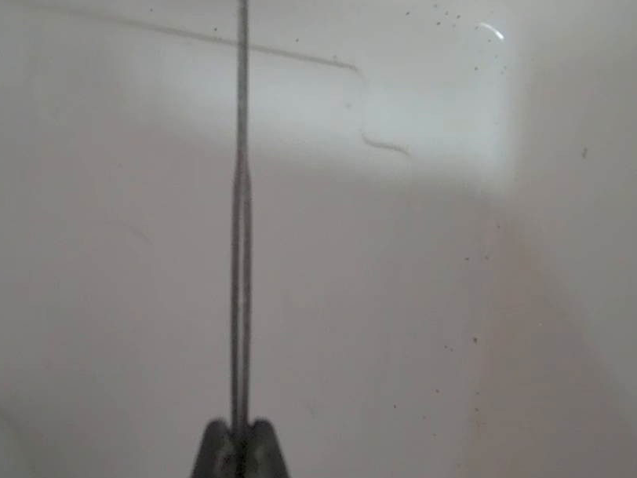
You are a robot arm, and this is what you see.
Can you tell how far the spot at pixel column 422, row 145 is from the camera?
6.4 inches
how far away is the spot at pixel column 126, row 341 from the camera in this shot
5.5 inches
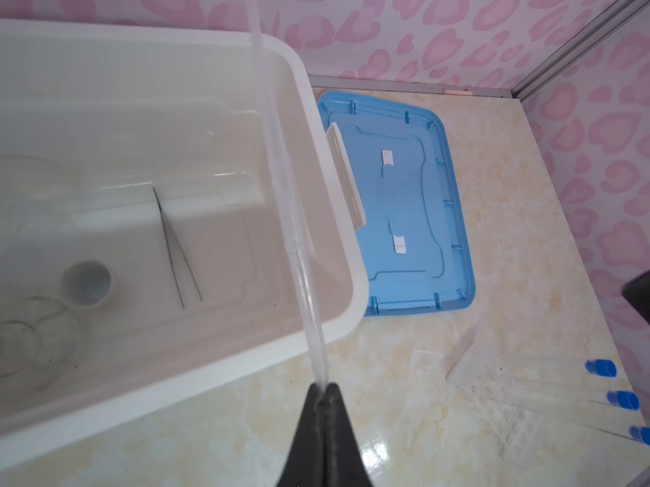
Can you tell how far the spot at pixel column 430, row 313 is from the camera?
16.3 inches
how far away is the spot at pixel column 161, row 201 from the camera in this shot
12.9 inches
